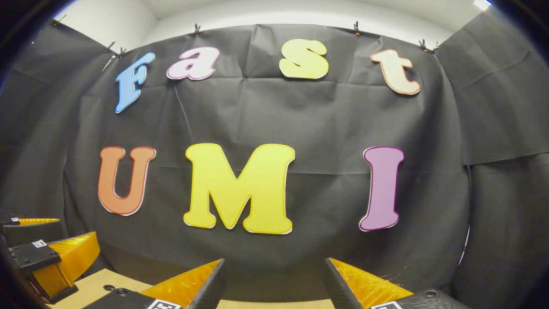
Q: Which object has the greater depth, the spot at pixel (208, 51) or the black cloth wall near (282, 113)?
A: That's the spot at pixel (208, 51).
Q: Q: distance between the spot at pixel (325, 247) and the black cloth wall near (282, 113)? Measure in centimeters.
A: Estimated: 51.7 centimeters.
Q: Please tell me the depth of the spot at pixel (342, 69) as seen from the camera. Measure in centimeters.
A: About 76.2 centimeters from the camera.
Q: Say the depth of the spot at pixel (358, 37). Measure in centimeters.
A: Close to 84.8 centimeters.
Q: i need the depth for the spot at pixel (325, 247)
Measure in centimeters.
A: Estimated at 54.1 centimeters.
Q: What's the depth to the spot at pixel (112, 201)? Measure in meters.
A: Around 0.546 meters.
